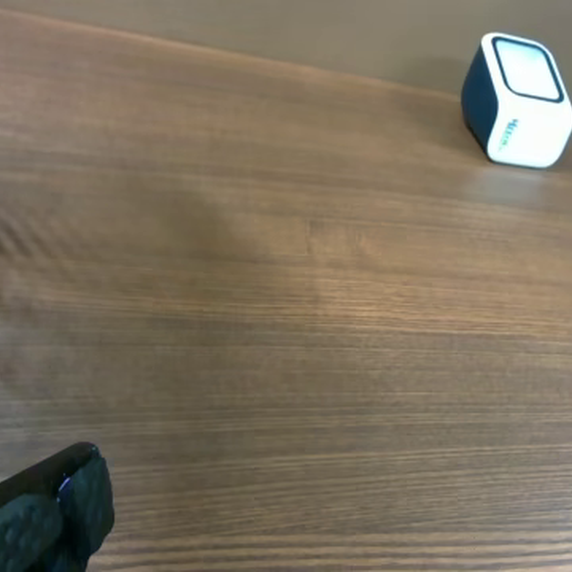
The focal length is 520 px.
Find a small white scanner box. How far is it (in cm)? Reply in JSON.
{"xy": [517, 104], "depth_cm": 49.3}
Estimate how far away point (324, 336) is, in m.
0.31
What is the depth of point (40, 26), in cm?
48.7
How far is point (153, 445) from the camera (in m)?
0.23
